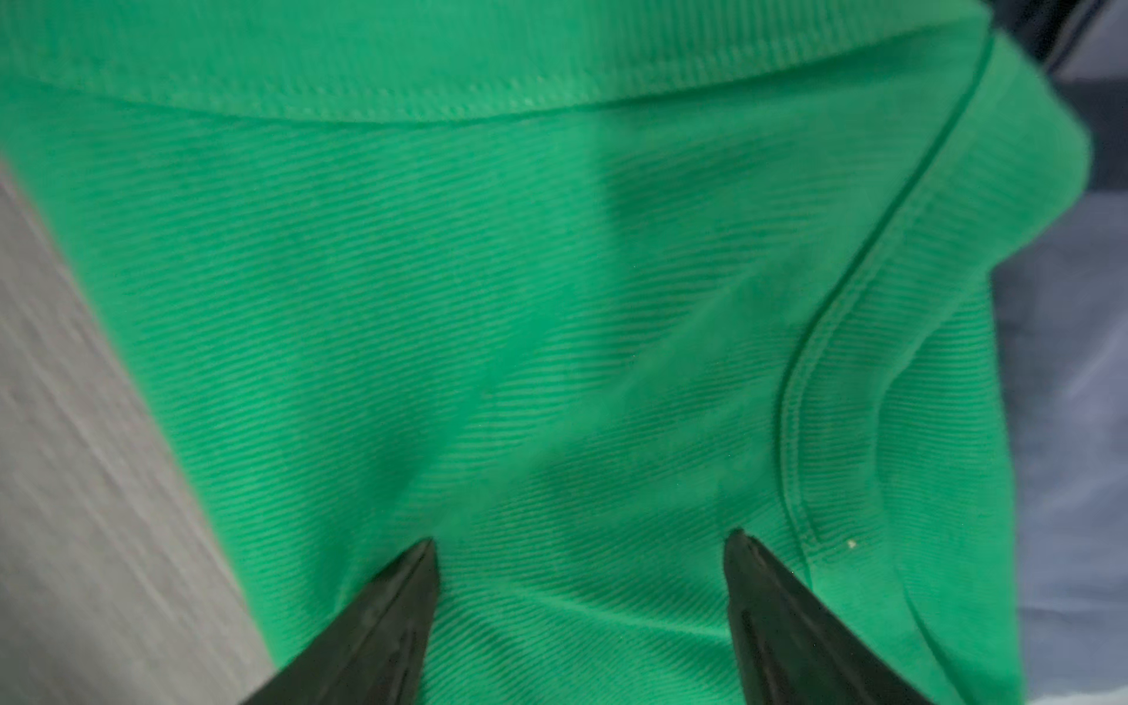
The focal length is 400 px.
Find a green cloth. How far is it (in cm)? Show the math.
Location: (534, 282)
Opposite edges: (118, 352), (994, 352)
Apparent span = 994 - 118 = 876 px
Actual span ~ 18.8 cm
Distance from the camera = focal length * actual span / apparent span = 400 * 18.8 / 876 = 8.6 cm
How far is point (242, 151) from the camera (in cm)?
6.8
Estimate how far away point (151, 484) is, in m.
0.086
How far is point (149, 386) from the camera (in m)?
0.073
